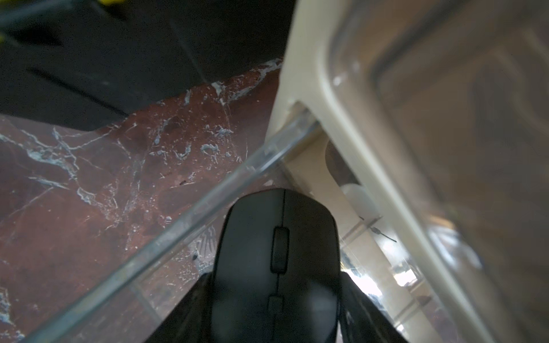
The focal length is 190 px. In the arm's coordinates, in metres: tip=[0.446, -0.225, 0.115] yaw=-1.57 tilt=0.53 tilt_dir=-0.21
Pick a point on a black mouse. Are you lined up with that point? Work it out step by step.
Black mouse: at (276, 237)
Going straight down, the gripper lands at: (274, 279)
Error right in the image ~ -0.001 m
Error up in the image ~ 0.022 m
Image right, in the arm's axes = (cos(yaw), sin(yaw)) = (cos(-1.57), sin(-1.57)) = (0.001, -1.000)
Image up, in the arm's axes = (-sin(yaw), cos(yaw)) = (1.000, 0.001)
Move = error right * image right + error up * image up = -0.001 * (0.001, -1.000) + 0.022 * (1.000, 0.001) = (0.022, 0.001) m
Target = tip + move = (0.446, -0.225) + (0.022, 0.001) = (0.468, -0.224) m
Length of the move = sqrt(0.022**2 + 0.001**2) = 0.022 m
Lined up (within 0.02 m)? 0.022 >= 0.02, so no
